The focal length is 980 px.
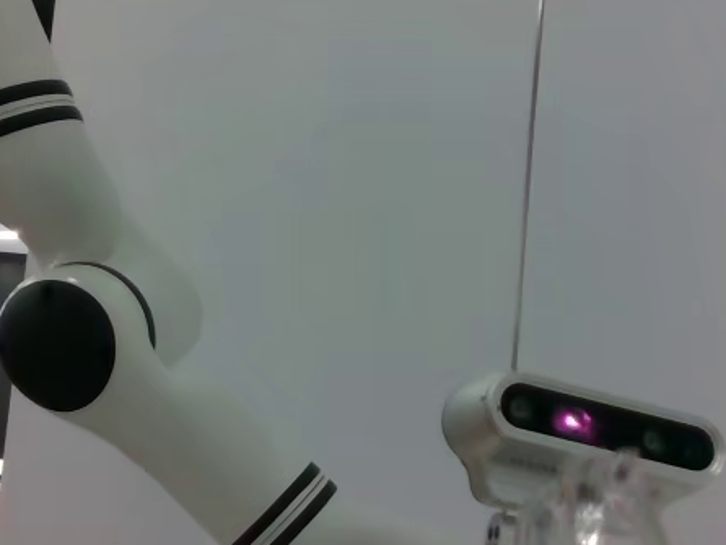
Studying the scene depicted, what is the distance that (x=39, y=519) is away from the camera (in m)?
0.715

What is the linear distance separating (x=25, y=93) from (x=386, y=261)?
0.348 metres

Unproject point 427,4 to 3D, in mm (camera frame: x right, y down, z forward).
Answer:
(49, -206, 763)

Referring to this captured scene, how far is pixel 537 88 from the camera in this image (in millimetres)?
755

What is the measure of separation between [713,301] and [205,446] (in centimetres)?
44.5

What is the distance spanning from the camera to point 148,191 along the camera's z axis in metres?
0.735

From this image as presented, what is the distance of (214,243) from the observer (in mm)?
733

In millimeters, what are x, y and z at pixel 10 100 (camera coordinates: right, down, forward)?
(-155, -76, 435)

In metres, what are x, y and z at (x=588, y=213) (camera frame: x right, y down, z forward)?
(0.168, -0.044, 0.744)

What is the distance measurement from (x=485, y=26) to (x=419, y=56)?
5.6cm

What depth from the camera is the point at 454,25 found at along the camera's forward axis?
761 millimetres

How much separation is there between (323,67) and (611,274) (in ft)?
0.874

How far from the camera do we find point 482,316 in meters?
0.734

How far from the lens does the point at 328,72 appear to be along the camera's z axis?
751 mm

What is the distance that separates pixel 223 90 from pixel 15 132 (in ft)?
1.064

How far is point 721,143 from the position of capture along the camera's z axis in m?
0.752

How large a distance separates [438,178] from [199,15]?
0.221 metres

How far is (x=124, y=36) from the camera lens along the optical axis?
2.461 feet
